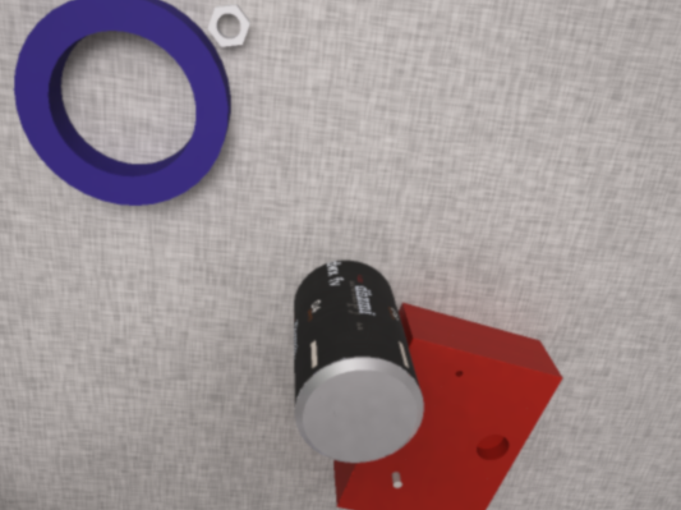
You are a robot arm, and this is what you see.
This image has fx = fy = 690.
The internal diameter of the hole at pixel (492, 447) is 2.2 centimeters.
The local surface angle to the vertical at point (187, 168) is 90°.
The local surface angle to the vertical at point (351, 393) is 90°.
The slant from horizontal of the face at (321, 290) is 90°.
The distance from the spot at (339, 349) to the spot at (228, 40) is 17.4 centimeters.
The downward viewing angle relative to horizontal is 65°.
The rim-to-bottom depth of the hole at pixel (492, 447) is 1.2 centimeters.
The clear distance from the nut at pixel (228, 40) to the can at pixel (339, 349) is 13.9 centimeters.
